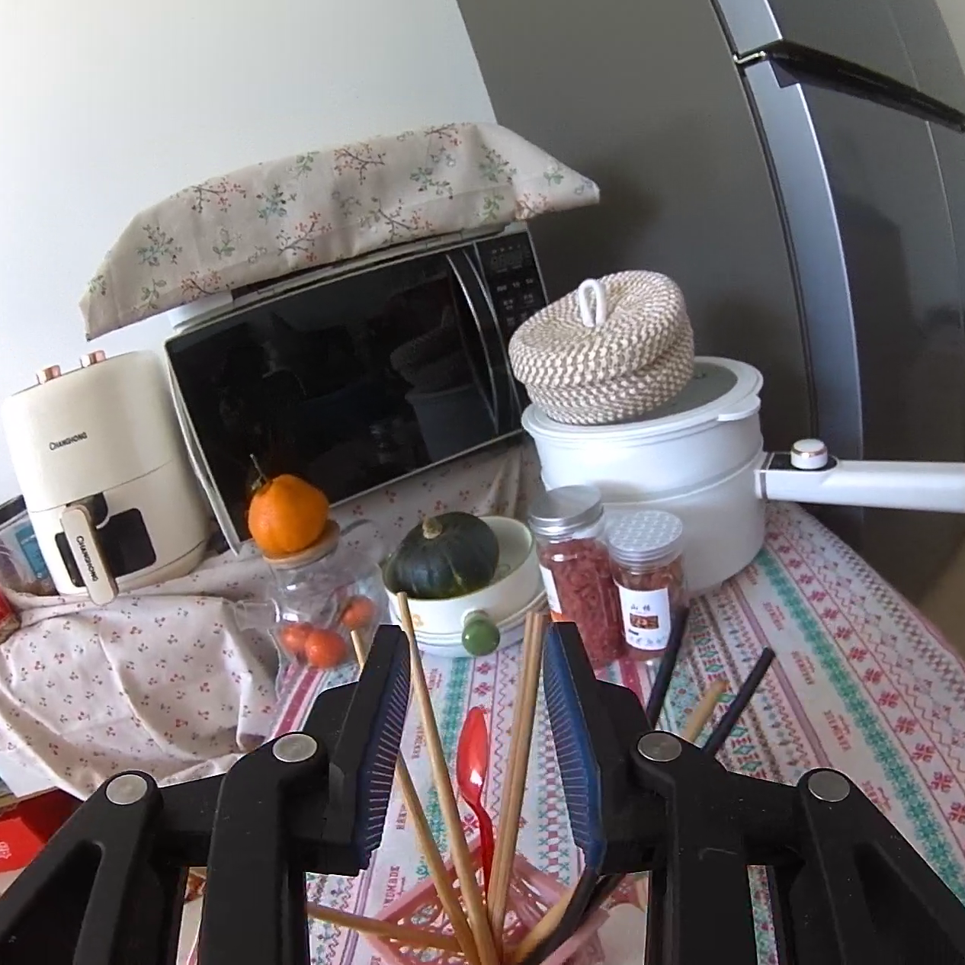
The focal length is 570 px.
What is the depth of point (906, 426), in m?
0.577
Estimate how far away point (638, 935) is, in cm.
22.0
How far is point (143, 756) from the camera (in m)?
0.573
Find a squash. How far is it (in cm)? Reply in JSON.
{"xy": [447, 557], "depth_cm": 50.9}
